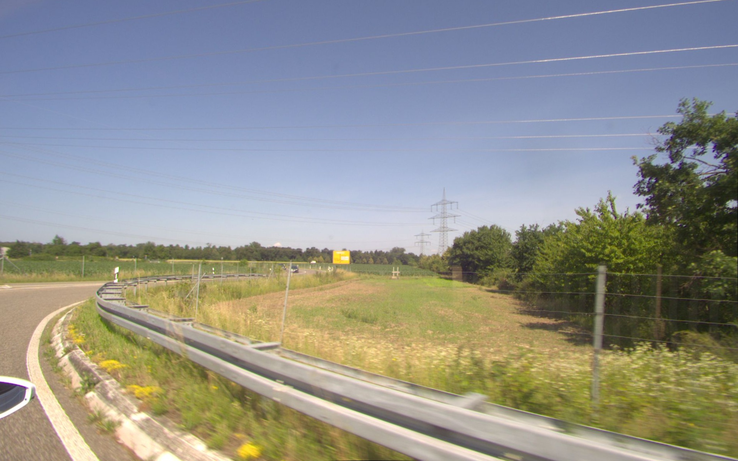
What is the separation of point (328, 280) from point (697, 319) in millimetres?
45050

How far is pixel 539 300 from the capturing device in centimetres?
2869

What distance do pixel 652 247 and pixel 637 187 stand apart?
5.06 metres

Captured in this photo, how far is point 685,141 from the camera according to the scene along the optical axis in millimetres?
10861

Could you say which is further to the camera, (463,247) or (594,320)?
(463,247)

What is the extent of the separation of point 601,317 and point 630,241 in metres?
3.77

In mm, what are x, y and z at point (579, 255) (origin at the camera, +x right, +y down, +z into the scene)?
(10760, 872, 19346)

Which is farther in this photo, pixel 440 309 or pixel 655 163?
pixel 440 309

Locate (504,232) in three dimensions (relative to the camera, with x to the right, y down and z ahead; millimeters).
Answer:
(20566, -753, 57598)

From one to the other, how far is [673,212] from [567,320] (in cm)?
960

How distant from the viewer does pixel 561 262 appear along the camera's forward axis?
19.9 meters

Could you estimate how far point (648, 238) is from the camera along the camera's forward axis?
55.2 ft

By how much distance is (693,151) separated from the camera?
37.5 feet

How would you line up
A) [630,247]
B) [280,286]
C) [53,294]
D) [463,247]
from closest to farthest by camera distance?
[53,294] → [630,247] → [280,286] → [463,247]

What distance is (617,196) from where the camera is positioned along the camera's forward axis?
1722cm

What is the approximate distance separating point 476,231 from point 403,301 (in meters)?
40.9

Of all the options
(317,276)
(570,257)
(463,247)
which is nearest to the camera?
(570,257)

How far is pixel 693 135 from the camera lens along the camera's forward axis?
10706mm

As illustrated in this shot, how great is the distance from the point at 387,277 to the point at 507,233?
23.2m

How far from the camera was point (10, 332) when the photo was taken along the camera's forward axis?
7.39 metres

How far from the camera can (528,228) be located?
39.6 m

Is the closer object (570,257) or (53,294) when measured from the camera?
(53,294)

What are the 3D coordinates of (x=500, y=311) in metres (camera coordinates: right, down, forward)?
(7.68, 4.15, 22.10)
